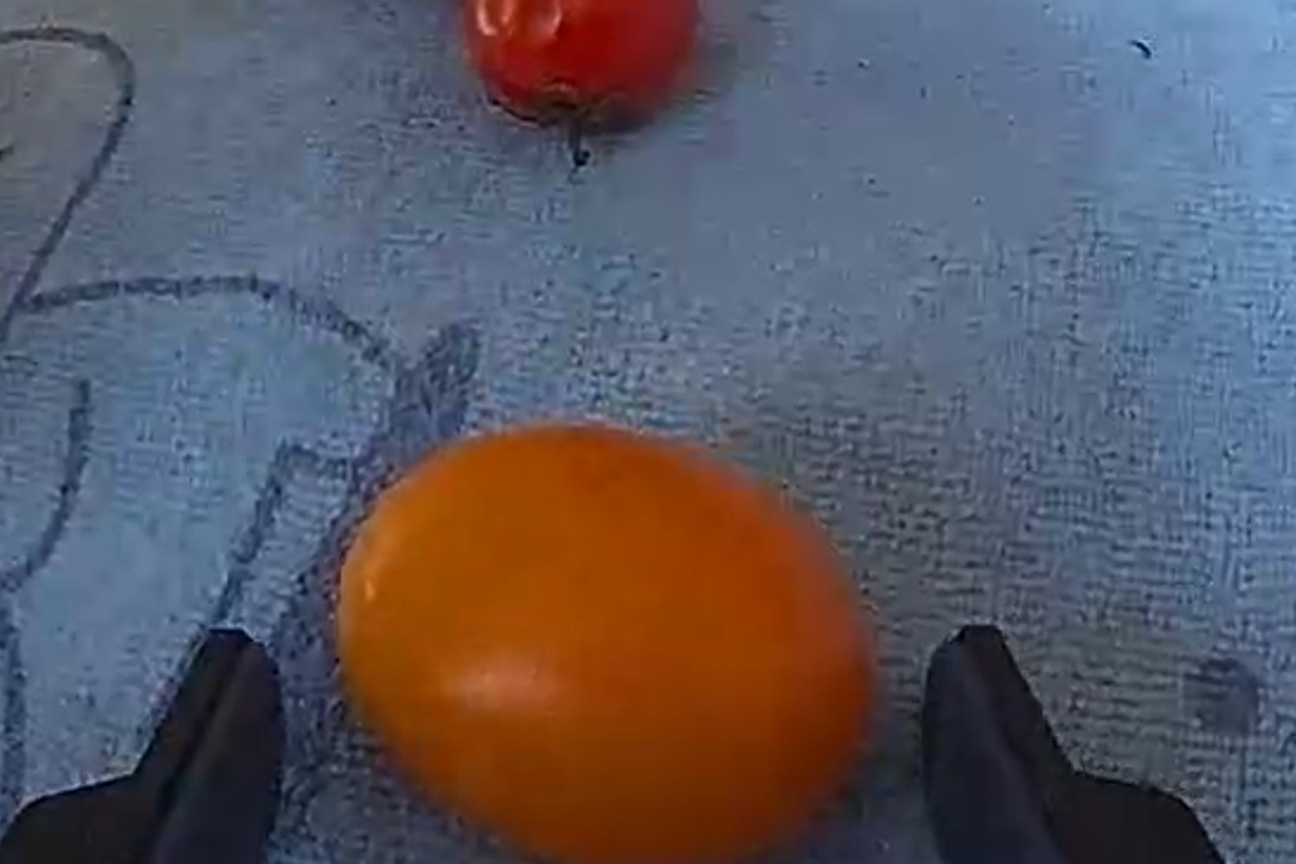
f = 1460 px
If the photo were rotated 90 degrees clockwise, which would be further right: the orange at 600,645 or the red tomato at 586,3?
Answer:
the red tomato
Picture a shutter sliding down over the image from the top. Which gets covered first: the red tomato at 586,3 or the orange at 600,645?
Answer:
the red tomato
